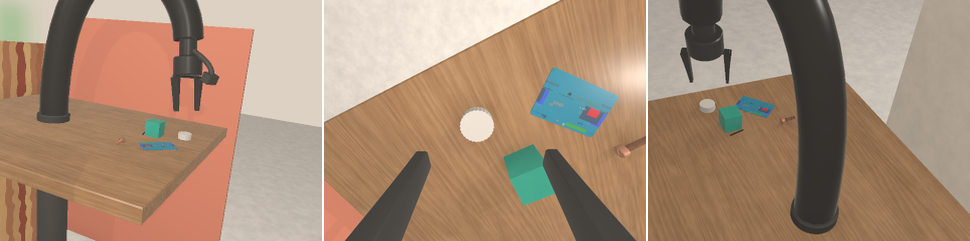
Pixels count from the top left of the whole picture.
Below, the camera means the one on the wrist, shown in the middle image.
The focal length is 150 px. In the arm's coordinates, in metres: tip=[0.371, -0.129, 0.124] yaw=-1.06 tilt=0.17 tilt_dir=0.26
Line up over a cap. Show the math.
Cap: at (477, 124)
Where the gripper would land: (483, 123)
Offset right in the image ≈ -0.006 m
Offset up in the image ≈ -0.001 m
Image right, in the arm's axes = (cos(yaw), sin(yaw)) = (cos(-1.06), sin(-1.06)) = (0.489, -0.872)
Image up, in the arm's axes = (-sin(yaw), cos(yaw)) = (0.872, 0.489)
Move = offset right × image right + offset up × image up = -0.006 × (0.489, -0.872) + (-0.001) × (0.872, 0.489) = (-0.004, 0.005) m
New position = tip + move = (0.371, -0.129) + (-0.004, 0.005) = (0.367, -0.124) m
Distance to move = √((-0.004)² + 0.005²) = 0.006 m
Lined up to begin with (within 0.02 m)? 0.006 < 0.02, so yes
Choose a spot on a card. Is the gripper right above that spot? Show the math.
Card: at (573, 103)
Where the gripper would land: (483, 123)
Offset right in the image ≈ 0.101 m
Offset up in the image ≈ 0.015 m
Image right, in the arm's axes = (cos(yaw), sin(yaw)) = (cos(-1.06), sin(-1.06)) = (0.489, -0.872)
Image up, in the arm's axes = (-sin(yaw), cos(yaw)) = (0.872, 0.489)
Move = offset right × image right + offset up × image up = 0.101 × (0.489, -0.872) + 0.015 × (0.872, 0.489) = (0.062, -0.081) m
New position = tip + move = (0.371, -0.129) + (0.062, -0.081) = (0.433, -0.210) m
Distance to move = √(0.062² + (-0.081)²) = 0.102 m
Lined up (within 0.02 m)? 0.102 ≥ 0.02, so no
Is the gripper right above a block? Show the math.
Block: at (528, 174)
Where the gripper would land: (483, 123)
Offset right in the image ≈ 0.043 m
Offset up in the image ≈ -0.046 m
Image right, in the arm's axes = (cos(yaw), sin(yaw)) = (cos(-1.06), sin(-1.06)) = (0.489, -0.872)
Image up, in the arm's axes = (-sin(yaw), cos(yaw)) = (0.872, 0.489)
Move = offset right × image right + offset up × image up = 0.043 × (0.489, -0.872) + (-0.046) × (0.872, 0.489) = (-0.019, -0.060) m
New position = tip + move = (0.371, -0.129) + (-0.019, -0.060) = (0.352, -0.189) m
Distance to move = √((-0.019)² + (-0.060)²) = 0.063 m
Lined up (within 0.02 m)? 0.063 ≥ 0.02, so no
